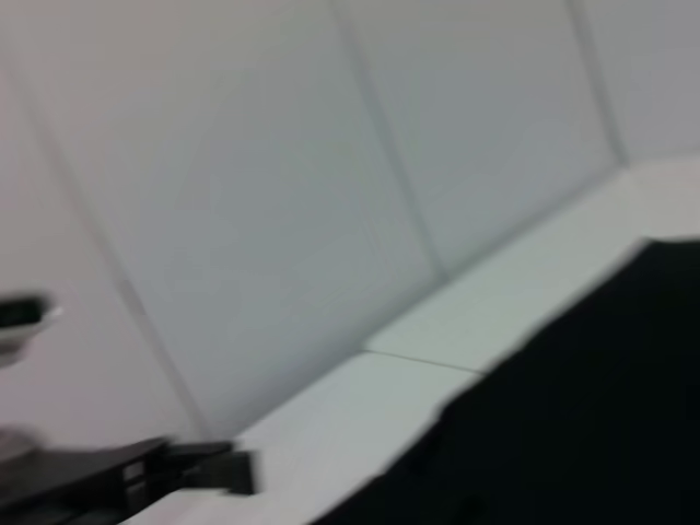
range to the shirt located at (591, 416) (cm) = 50
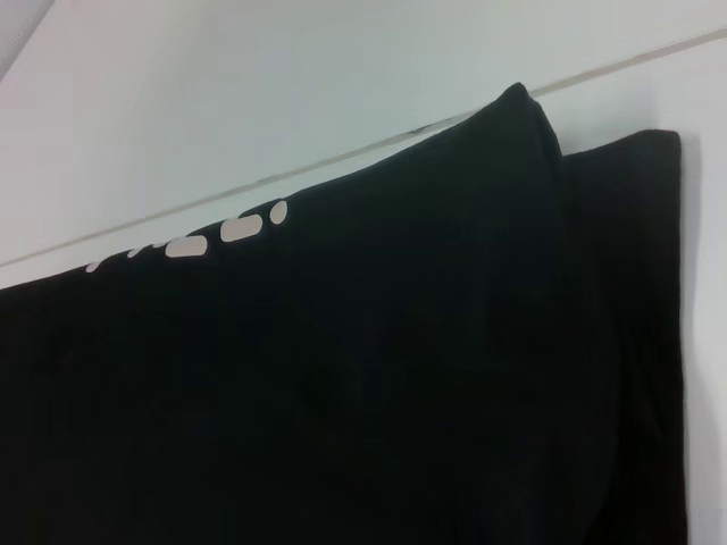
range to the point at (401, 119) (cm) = 39
